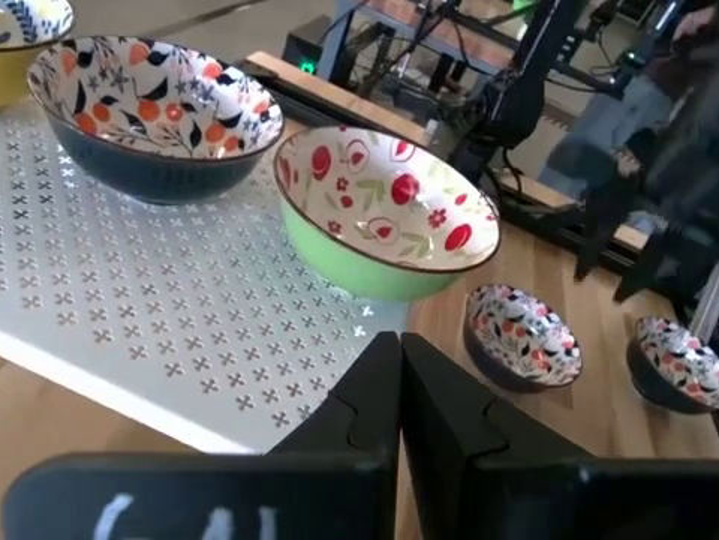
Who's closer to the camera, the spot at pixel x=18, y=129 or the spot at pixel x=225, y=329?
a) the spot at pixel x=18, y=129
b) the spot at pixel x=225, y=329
b) the spot at pixel x=225, y=329
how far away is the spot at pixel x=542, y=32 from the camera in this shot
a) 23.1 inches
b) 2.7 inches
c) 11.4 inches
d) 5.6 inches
a) 23.1 inches
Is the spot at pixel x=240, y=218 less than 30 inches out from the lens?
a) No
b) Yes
b) Yes
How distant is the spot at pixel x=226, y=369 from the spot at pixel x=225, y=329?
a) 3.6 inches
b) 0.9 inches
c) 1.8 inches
b) 0.9 inches
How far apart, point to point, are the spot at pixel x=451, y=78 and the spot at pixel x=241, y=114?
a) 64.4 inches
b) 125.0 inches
b) 125.0 inches
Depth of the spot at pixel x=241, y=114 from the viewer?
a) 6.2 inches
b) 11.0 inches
b) 11.0 inches
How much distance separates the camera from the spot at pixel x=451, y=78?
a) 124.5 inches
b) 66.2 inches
a) 124.5 inches
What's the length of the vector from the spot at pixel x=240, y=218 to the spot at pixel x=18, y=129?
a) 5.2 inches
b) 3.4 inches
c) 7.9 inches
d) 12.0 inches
a) 5.2 inches
